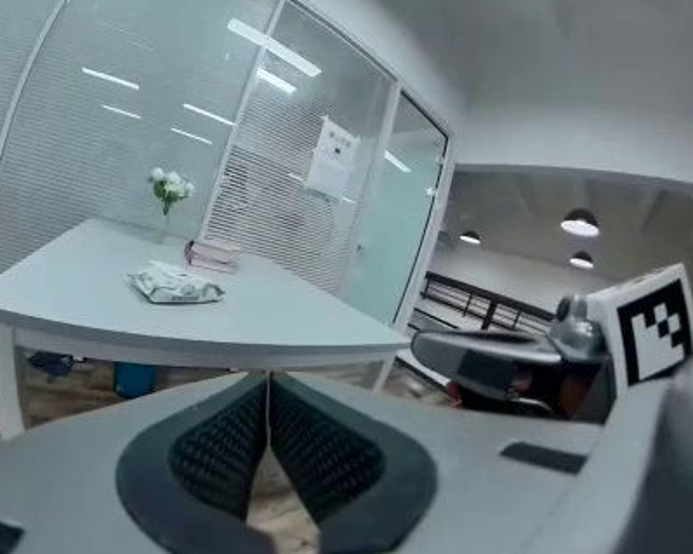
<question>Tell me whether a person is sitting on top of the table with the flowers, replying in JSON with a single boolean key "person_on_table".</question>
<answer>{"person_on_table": false}</answer>
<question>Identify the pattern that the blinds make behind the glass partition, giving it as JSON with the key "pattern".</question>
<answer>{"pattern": "thin horizontal stripes"}</answer>
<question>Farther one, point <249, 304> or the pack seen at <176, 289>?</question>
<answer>Point <249, 304> is the farther one.</answer>
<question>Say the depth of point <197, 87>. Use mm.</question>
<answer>963 mm, roughly.</answer>
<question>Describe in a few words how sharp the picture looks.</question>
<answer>Slightly soft and blurry</answer>
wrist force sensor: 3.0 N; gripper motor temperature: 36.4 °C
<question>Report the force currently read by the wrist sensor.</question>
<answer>3.0 N</answer>
